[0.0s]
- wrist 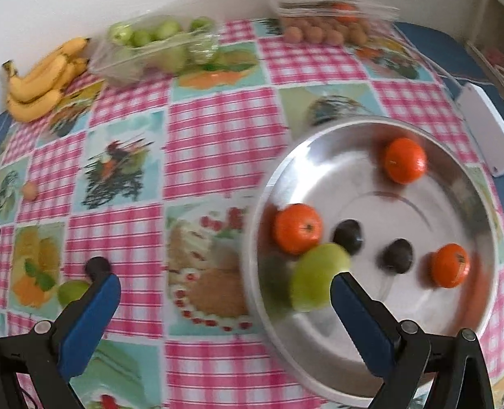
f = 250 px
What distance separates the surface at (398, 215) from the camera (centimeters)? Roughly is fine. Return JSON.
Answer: {"value_cm": 20}
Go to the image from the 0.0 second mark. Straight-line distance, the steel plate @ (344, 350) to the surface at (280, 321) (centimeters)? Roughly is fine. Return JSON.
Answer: {"value_cm": 6}
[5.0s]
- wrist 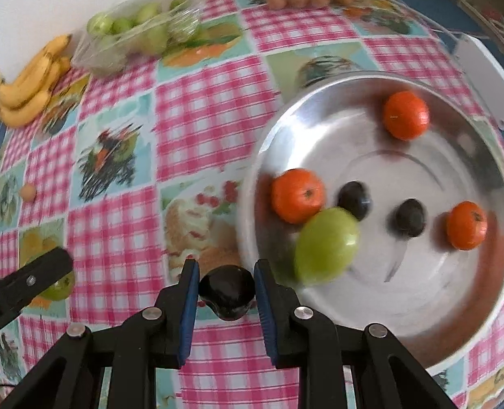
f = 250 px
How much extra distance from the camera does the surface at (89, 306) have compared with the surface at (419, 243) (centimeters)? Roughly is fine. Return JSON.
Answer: {"value_cm": 3}
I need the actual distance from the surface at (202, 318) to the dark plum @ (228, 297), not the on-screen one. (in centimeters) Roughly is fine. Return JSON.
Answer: {"value_cm": 8}
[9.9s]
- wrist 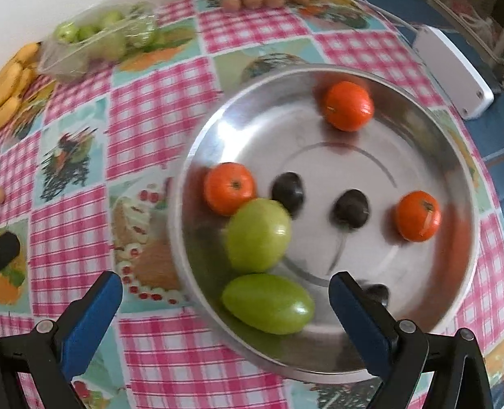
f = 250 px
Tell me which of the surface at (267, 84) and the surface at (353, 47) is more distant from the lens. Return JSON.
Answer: {"value": "surface at (353, 47)"}
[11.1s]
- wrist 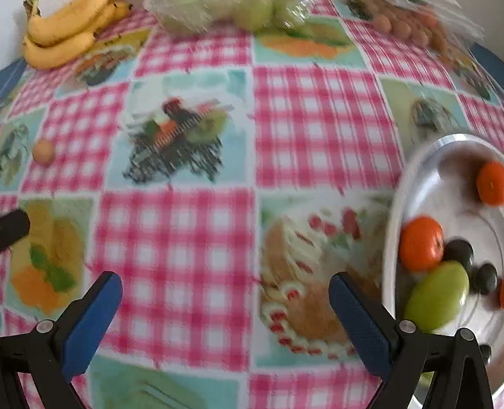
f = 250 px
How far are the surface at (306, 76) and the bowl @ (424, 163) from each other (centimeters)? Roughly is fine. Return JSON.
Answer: {"value_cm": 13}
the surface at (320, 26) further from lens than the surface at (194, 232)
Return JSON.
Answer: {"value": true}
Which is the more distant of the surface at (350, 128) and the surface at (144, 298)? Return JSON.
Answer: {"value": "surface at (350, 128)"}
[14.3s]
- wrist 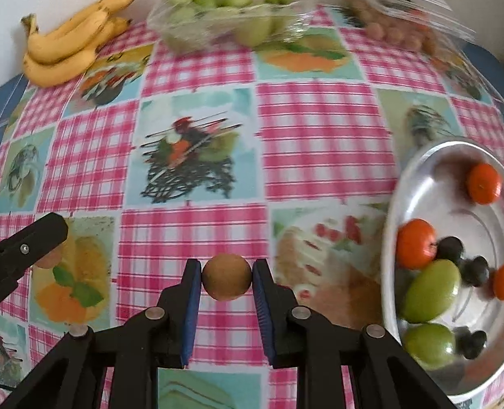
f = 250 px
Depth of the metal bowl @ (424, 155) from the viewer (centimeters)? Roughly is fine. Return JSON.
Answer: {"value_cm": 16}
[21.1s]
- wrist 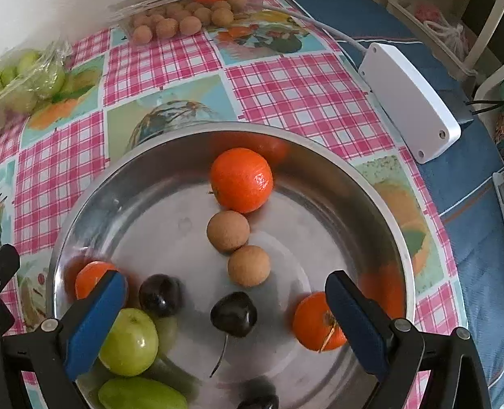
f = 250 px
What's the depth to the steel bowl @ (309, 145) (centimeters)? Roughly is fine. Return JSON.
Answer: {"value_cm": 15}
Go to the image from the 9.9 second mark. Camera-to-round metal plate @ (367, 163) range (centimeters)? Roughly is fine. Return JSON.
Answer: {"value_cm": 19}
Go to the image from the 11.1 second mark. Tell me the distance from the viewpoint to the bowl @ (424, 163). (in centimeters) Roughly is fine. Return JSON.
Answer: {"value_cm": 15}
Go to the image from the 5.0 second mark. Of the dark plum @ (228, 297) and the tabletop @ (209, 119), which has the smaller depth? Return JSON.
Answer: {"value": "dark plum"}
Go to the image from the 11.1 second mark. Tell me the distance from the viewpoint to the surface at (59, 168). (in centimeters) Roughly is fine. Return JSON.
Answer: {"value_cm": 19}
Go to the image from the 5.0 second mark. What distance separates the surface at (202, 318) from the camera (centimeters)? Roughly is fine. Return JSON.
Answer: {"value_cm": 17}
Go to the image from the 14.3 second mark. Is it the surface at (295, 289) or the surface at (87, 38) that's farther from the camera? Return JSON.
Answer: {"value": "surface at (87, 38)"}
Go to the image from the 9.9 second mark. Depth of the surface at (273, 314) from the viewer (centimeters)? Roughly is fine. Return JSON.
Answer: {"value_cm": 13}
